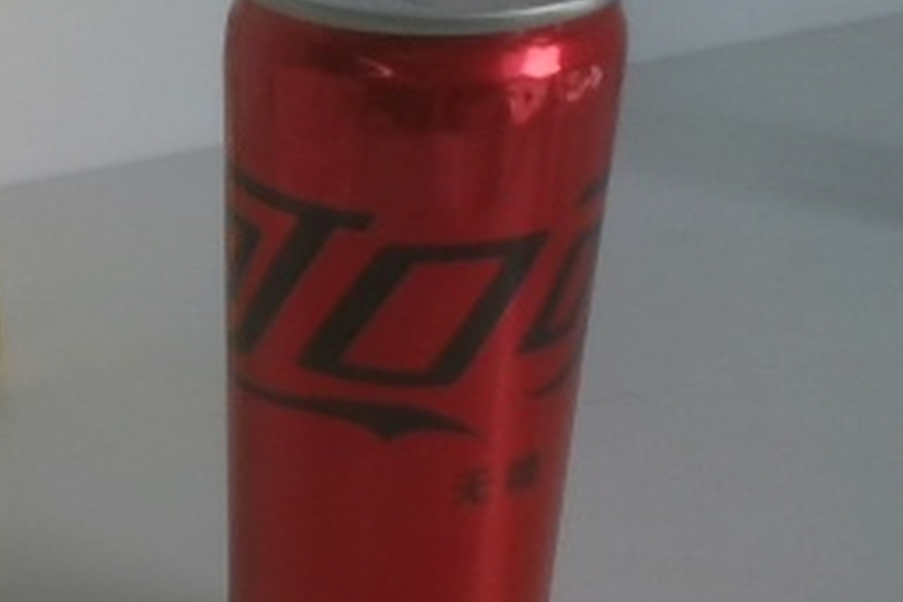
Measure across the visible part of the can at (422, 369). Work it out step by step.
Real span: about 5.3 cm
Edges: (229, 369), (579, 369)
Apparent span = 579 - 229 = 350 px
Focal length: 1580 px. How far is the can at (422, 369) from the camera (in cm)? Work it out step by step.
Depth = focal length * real span / apparent span = 1580 * 5.3 / 350 = 23.9 cm
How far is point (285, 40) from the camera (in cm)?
20.7
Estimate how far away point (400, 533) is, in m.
0.246
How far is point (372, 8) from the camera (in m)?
0.201
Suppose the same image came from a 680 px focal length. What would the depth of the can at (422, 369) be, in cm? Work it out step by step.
Depth = focal length * real span / apparent span = 680 * 5.3 / 350 = 10.3 cm
